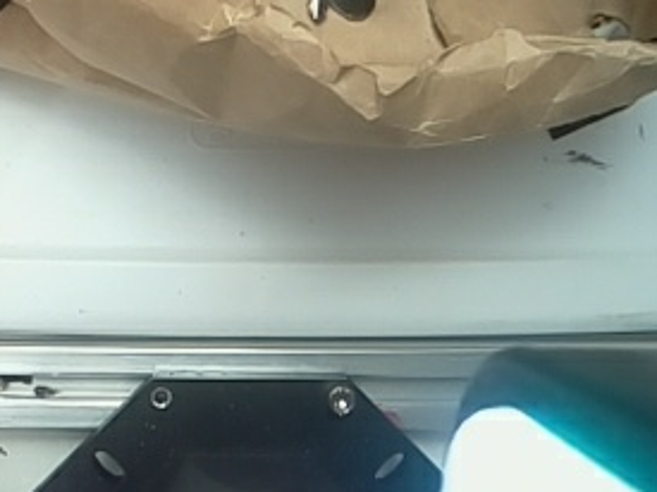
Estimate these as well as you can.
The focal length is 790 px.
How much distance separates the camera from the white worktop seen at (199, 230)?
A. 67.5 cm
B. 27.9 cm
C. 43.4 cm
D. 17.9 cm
B.
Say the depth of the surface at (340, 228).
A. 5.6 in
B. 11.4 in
B.
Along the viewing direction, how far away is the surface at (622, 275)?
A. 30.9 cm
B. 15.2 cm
A.
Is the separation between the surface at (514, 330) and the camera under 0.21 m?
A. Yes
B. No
B.
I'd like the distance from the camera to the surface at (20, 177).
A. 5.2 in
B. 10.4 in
B.
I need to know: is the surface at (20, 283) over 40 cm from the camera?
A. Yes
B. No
B.
